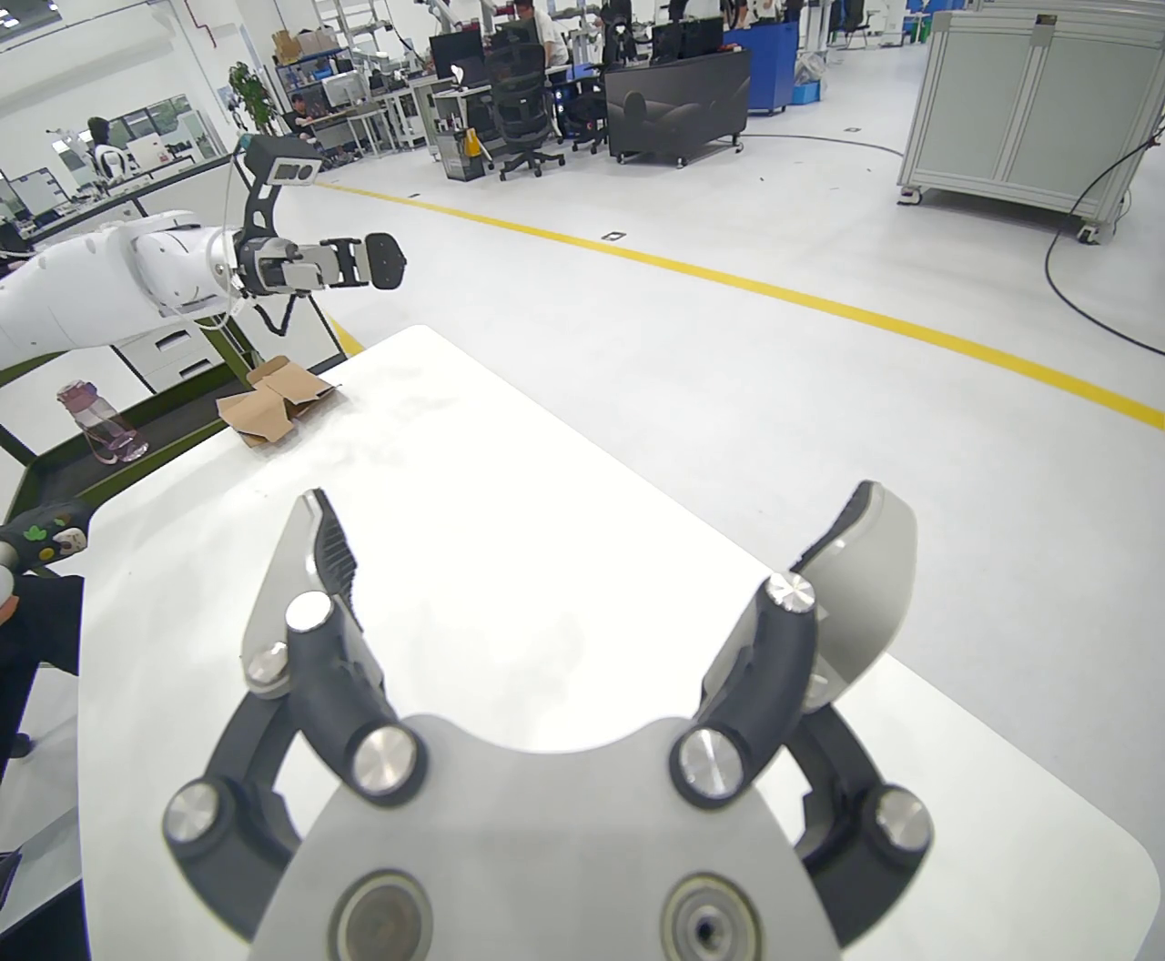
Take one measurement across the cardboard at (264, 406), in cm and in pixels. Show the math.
Actual size ≈ 13.8 cm
Endpoints: (237, 432), (304, 368)
Size in the image = √((304 − 237)² + (432 − 368)²) = 93 px
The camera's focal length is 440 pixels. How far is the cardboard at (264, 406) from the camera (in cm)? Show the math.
Distance = focal length × actual size / size in the image = 440 × 13.8 / 93 = 65.3 cm
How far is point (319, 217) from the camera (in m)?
3.339
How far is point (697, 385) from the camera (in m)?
1.435
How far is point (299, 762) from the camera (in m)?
0.314
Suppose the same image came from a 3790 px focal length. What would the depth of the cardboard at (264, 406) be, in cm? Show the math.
Distance = focal length × actual size / size in the image = 3790 × 13.8 / 93 = 562.4 cm
